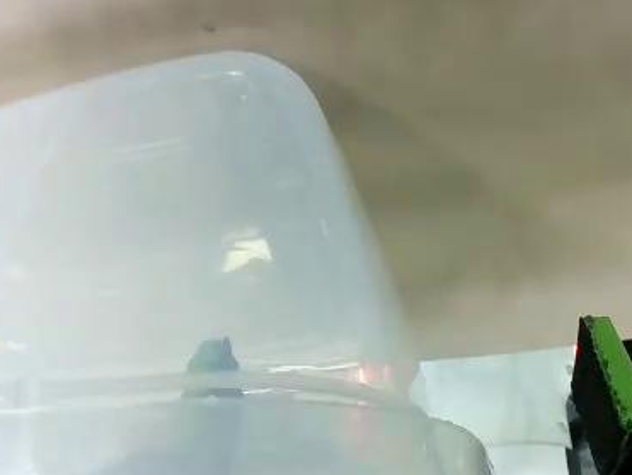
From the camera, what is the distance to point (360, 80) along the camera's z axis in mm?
133

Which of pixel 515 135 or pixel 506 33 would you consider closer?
pixel 506 33

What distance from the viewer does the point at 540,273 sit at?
19.6 centimetres

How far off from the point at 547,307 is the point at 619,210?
0.058 meters

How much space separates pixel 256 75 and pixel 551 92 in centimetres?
6.8

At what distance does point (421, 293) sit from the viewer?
0.671 ft

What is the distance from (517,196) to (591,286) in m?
0.064

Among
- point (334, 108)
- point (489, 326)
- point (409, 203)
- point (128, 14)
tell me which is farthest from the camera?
point (489, 326)

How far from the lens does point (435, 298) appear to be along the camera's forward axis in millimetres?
208

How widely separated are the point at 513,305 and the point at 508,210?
5.7cm

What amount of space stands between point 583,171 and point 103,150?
126 mm

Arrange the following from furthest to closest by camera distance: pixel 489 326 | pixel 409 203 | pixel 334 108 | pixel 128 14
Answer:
pixel 489 326 → pixel 409 203 → pixel 334 108 → pixel 128 14

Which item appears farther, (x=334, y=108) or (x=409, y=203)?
(x=409, y=203)

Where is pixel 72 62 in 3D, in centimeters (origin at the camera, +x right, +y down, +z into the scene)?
(-5.6, -3.9, 12.9)

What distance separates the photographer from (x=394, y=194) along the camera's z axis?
0.163 m

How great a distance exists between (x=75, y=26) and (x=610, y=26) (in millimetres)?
116

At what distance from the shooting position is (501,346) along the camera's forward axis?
239 mm

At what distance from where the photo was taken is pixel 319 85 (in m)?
0.135

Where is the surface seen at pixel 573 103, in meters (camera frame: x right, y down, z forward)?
(0.061, -0.032, 0.136)

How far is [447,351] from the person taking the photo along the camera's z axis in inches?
9.53

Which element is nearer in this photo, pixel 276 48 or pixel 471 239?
pixel 276 48

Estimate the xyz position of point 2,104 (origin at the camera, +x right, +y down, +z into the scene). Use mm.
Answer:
(-80, -32, 139)

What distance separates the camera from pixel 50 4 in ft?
0.382
